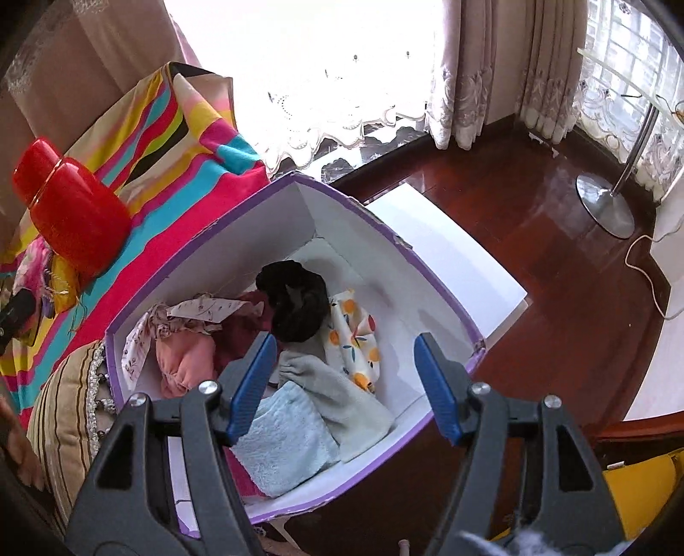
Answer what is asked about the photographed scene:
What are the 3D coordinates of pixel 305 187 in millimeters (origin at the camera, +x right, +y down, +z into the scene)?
(-40, -81, 259)

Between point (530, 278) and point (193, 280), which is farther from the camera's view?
point (530, 278)

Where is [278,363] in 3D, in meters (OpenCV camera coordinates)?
(-0.071, 0.102, 0.261)

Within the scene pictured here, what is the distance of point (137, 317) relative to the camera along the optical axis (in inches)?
8.80

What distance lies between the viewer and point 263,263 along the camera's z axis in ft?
1.037

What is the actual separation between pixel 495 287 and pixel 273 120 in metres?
0.824

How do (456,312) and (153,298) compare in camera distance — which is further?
(153,298)

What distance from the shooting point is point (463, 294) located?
28.1 centimetres

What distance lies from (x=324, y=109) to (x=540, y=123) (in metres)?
1.198

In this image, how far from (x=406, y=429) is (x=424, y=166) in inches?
45.56

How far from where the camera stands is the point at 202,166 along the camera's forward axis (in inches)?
12.34

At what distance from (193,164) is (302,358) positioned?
317mm

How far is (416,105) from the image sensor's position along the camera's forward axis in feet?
3.280

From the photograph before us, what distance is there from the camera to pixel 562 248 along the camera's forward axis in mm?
824

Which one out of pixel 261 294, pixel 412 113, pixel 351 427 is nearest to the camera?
pixel 351 427

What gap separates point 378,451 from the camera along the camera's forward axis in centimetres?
15.2

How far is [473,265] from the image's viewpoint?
0.294 m

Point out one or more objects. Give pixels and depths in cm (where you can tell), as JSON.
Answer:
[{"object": "light blue towel", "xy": [287, 441], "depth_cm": 18.7}, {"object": "bright striped cloth", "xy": [180, 141], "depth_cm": 38.6}, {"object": "black cloth", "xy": [295, 300], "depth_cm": 26.7}, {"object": "orange-print cloth", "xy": [355, 338], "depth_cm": 24.1}, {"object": "red flask", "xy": [73, 223]}, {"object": "striped cushion", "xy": [64, 424]}]
